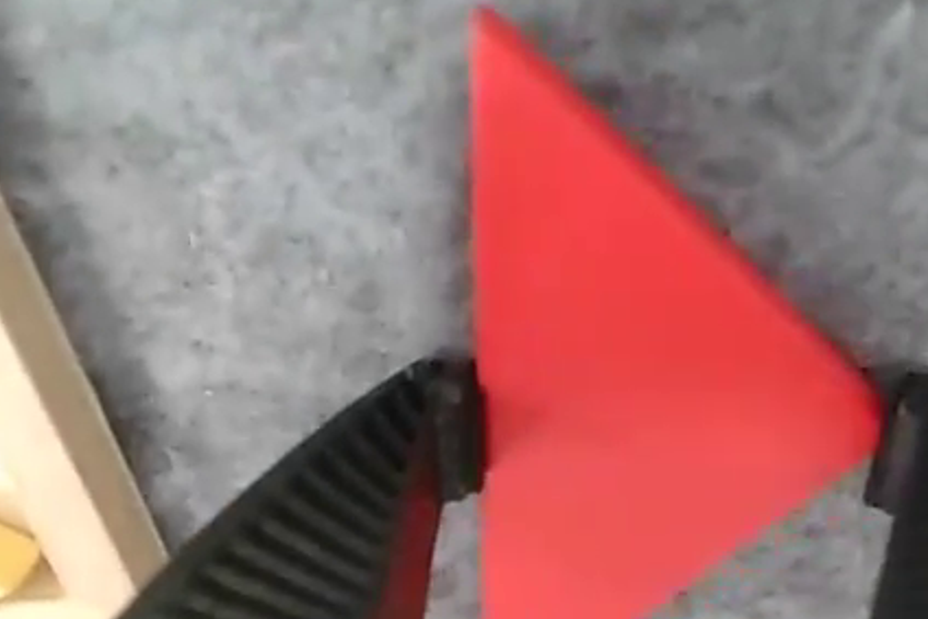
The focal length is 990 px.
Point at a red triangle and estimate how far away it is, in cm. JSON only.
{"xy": [668, 410], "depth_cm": 11.3}
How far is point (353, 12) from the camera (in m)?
0.103
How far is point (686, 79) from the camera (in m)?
0.104
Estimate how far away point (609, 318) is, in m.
0.108
